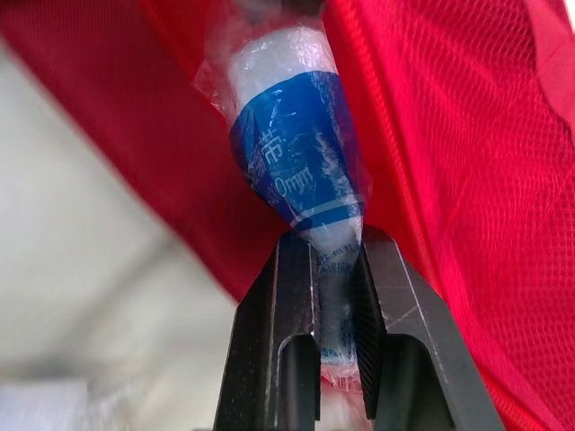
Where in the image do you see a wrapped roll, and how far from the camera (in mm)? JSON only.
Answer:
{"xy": [296, 134], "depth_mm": 73}

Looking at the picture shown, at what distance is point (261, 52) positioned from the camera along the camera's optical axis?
0.249 feet

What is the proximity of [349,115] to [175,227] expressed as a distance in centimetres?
5.6

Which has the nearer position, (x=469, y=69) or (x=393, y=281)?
(x=393, y=281)

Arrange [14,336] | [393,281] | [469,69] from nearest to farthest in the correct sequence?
[393,281], [14,336], [469,69]

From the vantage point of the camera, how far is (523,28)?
12.5 centimetres

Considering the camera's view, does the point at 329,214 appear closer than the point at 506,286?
Yes

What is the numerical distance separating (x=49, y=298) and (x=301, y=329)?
0.072m

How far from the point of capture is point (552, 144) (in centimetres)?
13.2

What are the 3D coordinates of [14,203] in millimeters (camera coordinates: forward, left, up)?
(88, 70, 3)

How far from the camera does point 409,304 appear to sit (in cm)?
6.2

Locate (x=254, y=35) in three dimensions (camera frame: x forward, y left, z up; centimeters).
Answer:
(7.6, 0.7, 4.0)

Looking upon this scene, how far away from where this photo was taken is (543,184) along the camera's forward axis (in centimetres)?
13.0

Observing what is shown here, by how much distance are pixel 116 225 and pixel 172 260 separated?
0.058ft

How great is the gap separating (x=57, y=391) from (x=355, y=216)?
0.088 metres

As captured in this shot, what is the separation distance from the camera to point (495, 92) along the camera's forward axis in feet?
0.420

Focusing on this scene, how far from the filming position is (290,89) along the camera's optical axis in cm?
7.3

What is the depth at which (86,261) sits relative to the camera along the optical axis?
93 millimetres
